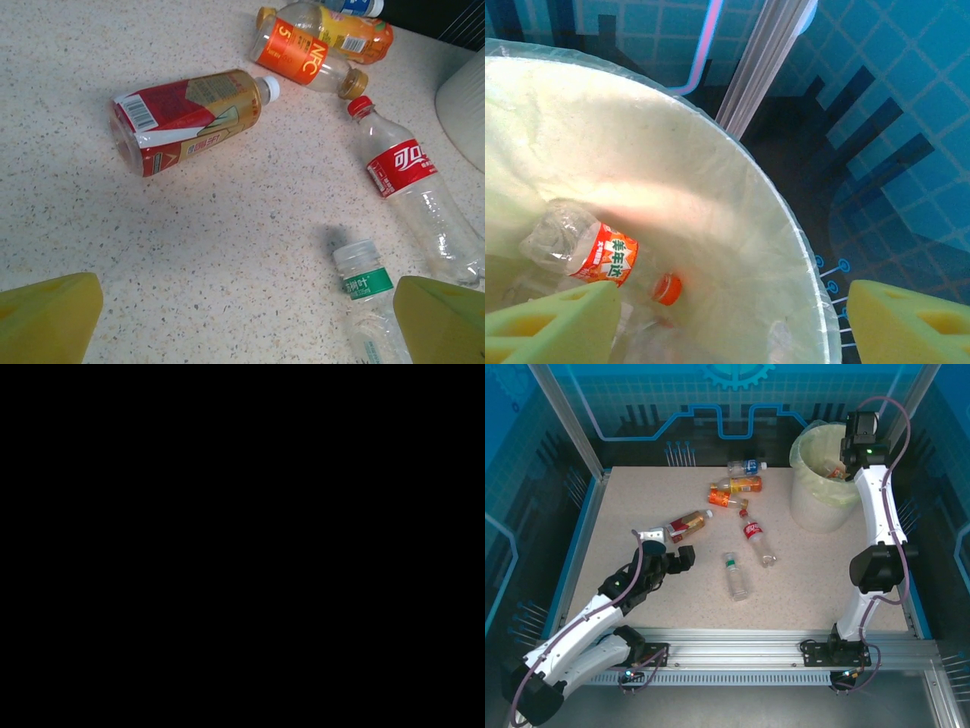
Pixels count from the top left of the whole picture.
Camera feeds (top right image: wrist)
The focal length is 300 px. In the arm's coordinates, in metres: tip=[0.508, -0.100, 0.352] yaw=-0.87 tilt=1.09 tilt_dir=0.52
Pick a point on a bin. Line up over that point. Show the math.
Bin: pixel (788, 220)
Going straight down, the gripper lands at: (649, 357)
Error right in the image ≈ 0.049 m
Error up in the image ≈ 0.055 m
Image right, in the arm's axes = (cos(yaw), sin(yaw)) = (cos(-0.87), sin(-0.87)) = (0.645, -0.764)
Image up, in the arm's axes = (-sin(yaw), cos(yaw)) = (0.764, 0.645)
Move = error right · image right + error up · image up = 0.049 · (0.645, -0.764) + 0.055 · (0.764, 0.645) = (0.074, -0.002) m
New position = tip + move = (0.508, -0.100) + (0.074, -0.002) = (0.582, -0.102) m
Length of the move = √(0.074² + (-0.002)²) = 0.074 m
Already lined up (within 0.02 m)? 0.074 ≥ 0.02, so no
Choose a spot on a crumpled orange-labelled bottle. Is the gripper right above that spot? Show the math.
Crumpled orange-labelled bottle: pixel (584, 245)
Going straight down, the gripper lands at: (649, 357)
Error right in the image ≈ -0.075 m
Error up in the image ≈ 0.077 m
Image right, in the arm's axes = (cos(yaw), sin(yaw)) = (cos(-0.87), sin(-0.87)) = (0.645, -0.764)
Image up, in the arm's axes = (-sin(yaw), cos(yaw)) = (0.764, 0.645)
Move = error right · image right + error up · image up = -0.075 · (0.645, -0.764) + 0.077 · (0.764, 0.645) = (0.010, 0.107) m
New position = tip + move = (0.508, -0.100) + (0.010, 0.107) = (0.518, 0.007) m
Length of the move = √(0.010² + 0.107²) = 0.107 m
Lined up (within 0.02 m)? 0.107 ≥ 0.02, so no
